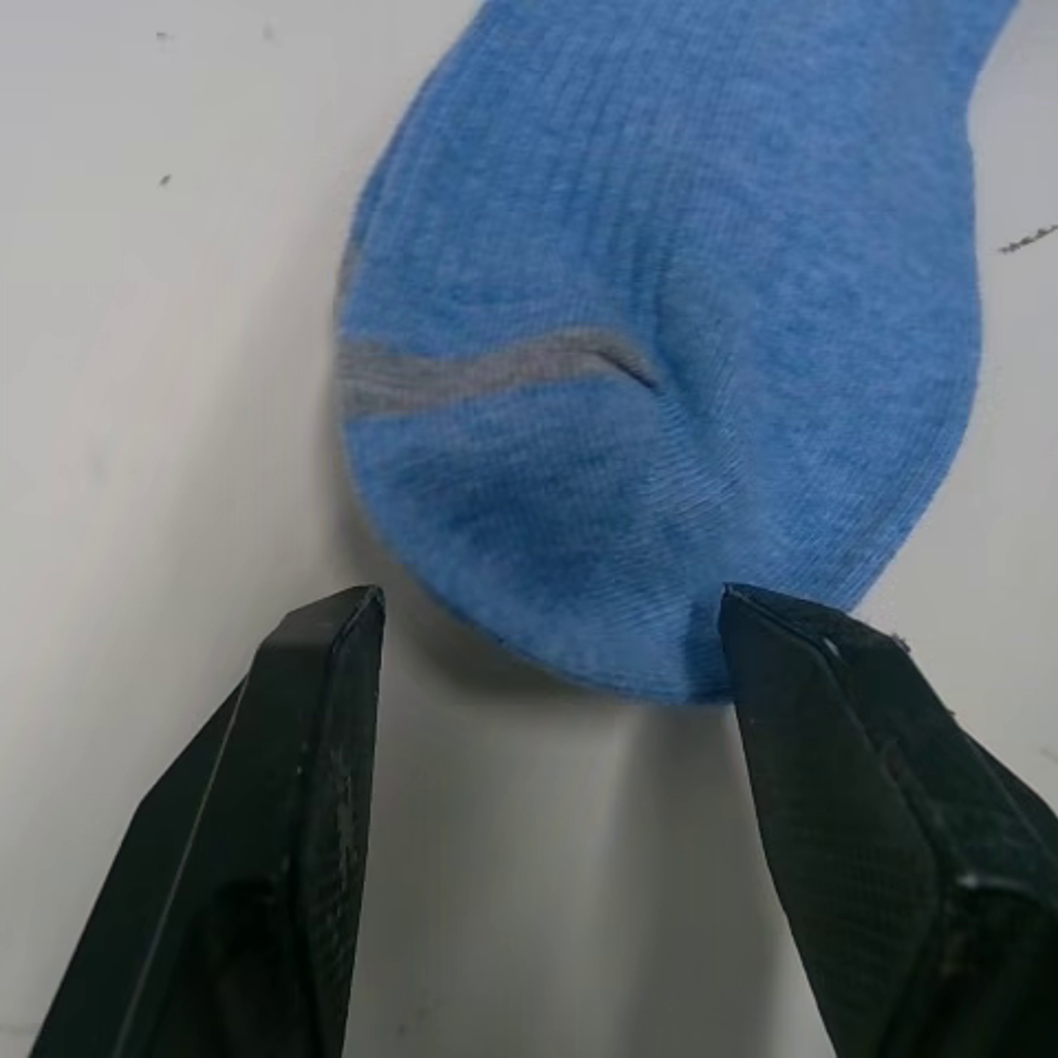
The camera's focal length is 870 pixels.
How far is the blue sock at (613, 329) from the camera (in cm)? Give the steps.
Actual span ≈ 8.3 cm
Opposite edges: (342, 305), (975, 363)
Span in pixels = √((975 − 342)² + (363 − 305)²) = 636 px
Distance = focal length × actual span / span in pixels = 870 × 8.3 / 636 = 11.4 cm
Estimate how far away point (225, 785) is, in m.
0.064
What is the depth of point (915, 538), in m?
0.129
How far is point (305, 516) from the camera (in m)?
0.122
